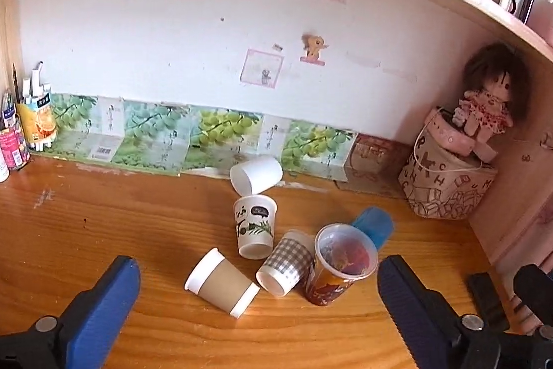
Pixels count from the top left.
Q: The spot occupied by the pen holder at <12, 144> is where the doll at <484, 110> needs to end up; what move in the camera's left/right, up/down and forward/back directions gets it there? Report lengths in mm.
A: 981 to the left, 73 down, 29 back
Q: Please say whether the doll at <484, 110> appears left or right of the blue cup at <374, 227> in the photo.
A: right
Q: Ignoring left and right, is the brown paper cup at <222, 285> up or down from the pen holder at <12, 144> in the picture?
A: down
Q: Compared to the plain white cup at <256, 174>, is the pen holder at <12, 144> more to the left or to the right in this photo?
A: left
